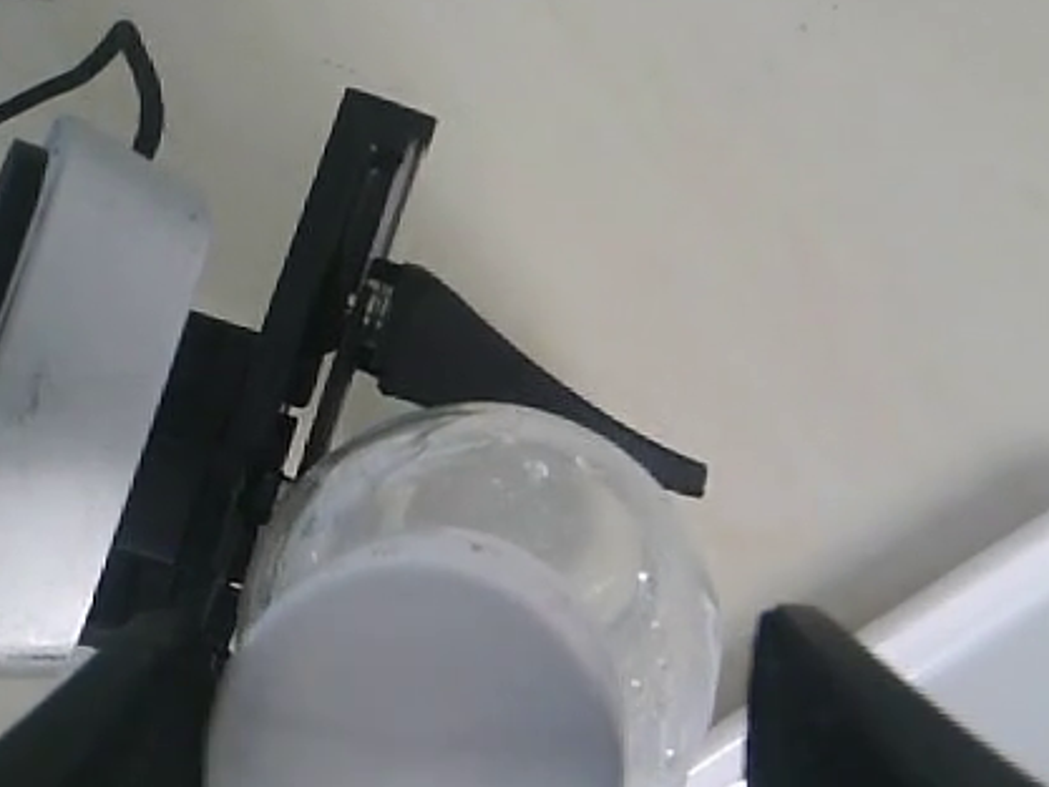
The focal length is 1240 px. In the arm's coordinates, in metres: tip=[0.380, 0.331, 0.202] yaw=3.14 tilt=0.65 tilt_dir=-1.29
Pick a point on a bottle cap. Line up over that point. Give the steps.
Bottle cap: at (426, 770)
Going straight down, the gripper lands at: (489, 702)
Error right in the picture ≈ -0.001 m
Error up in the picture ≈ -0.005 m
Picture right, in the arm's axes = (cos(yaw), sin(yaw)) = (cos(3.14), sin(3.14)) = (-1.000, 0.002)
Picture up, in the arm's axes = (-sin(yaw), cos(yaw)) = (-0.002, -1.000)
Move = error right × picture right + error up × picture up = -0.001 × (-1.000, 0.002) + (-0.005) × (-0.002, -1.000) = (0.001, 0.005) m
New position = tip + move = (0.380, 0.331) + (0.001, 0.005) = (0.381, 0.336) m
Length of the move = √(0.001² + 0.005²) = 0.005 m
Lined up already (within 0.02 m)? 0.005 < 0.02, so yes
